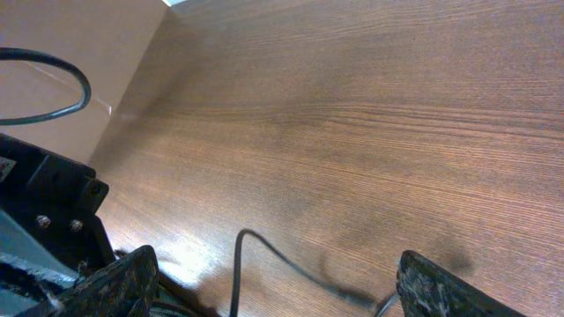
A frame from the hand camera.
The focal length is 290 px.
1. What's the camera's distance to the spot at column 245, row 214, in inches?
It's 18.0 in away.
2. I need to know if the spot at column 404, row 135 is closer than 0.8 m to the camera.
Yes
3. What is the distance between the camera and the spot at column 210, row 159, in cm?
The spot at column 210, row 159 sits about 55.6 cm away.
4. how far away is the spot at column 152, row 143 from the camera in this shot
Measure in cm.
I'd say 69.7 cm.
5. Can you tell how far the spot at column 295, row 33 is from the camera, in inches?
The camera is 22.2 in from the spot at column 295, row 33.
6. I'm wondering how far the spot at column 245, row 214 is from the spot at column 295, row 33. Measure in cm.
I'd say 36.2 cm.
